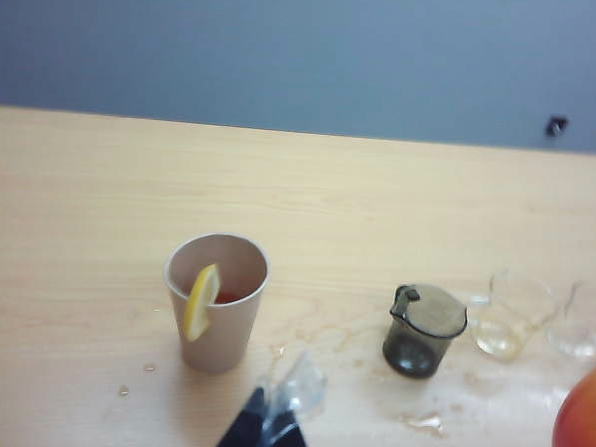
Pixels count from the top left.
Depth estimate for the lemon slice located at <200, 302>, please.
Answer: 0.280 meters
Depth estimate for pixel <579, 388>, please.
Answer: 0.205 meters
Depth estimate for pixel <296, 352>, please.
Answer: 0.389 meters
